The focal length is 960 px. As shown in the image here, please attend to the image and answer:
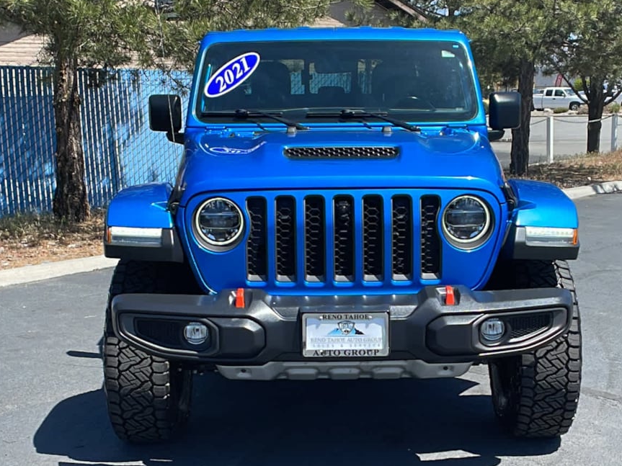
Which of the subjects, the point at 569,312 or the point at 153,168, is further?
the point at 153,168

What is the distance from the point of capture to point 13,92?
12.4 meters

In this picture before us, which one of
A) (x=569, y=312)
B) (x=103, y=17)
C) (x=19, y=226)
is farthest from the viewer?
(x=19, y=226)

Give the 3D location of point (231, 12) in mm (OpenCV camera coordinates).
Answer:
(-813, -2263, 9892)

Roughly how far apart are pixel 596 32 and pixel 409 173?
10610 millimetres

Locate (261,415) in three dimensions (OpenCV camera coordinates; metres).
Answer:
(-0.25, 0.94, 4.97)

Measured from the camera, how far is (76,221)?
11490 millimetres

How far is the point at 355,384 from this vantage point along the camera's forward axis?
548 cm

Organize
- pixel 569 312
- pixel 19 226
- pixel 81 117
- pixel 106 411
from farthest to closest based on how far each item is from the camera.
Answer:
pixel 81 117, pixel 19 226, pixel 106 411, pixel 569 312

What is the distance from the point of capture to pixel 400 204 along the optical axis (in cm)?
399

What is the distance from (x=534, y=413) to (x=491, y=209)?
3.10ft

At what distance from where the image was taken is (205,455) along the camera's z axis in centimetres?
441

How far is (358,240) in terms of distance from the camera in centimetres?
396

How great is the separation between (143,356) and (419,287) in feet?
4.03

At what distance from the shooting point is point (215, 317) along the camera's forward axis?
3.77 metres

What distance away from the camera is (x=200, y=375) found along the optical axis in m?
5.72

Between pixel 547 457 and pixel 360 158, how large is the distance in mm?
1583

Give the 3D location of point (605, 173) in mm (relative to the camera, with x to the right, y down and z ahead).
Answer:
(5221, -1050, 16897)

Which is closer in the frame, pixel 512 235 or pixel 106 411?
pixel 512 235

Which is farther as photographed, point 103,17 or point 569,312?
point 103,17

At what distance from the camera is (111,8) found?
28.2 ft

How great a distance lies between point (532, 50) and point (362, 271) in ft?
33.4

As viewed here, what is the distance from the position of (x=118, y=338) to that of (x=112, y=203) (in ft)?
2.04
